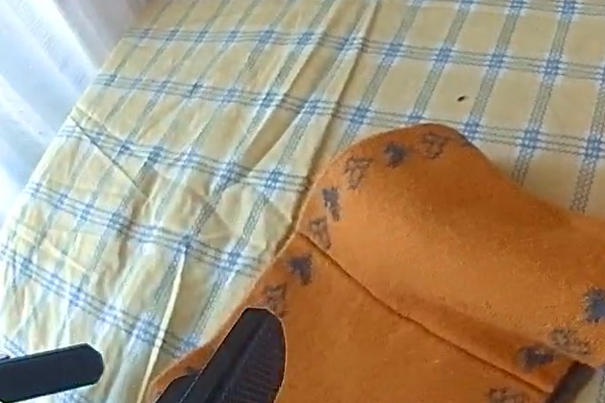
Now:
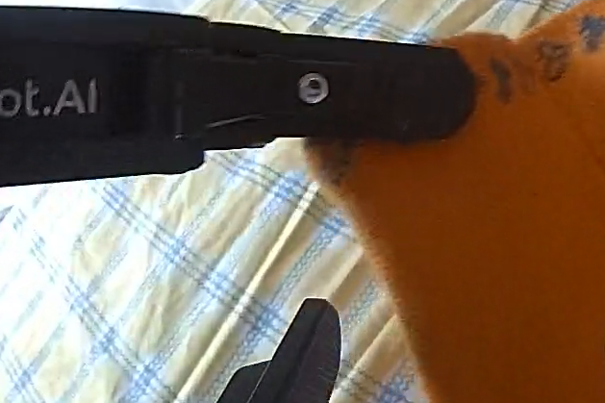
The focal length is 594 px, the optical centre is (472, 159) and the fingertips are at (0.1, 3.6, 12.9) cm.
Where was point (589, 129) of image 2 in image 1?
[363, 271]
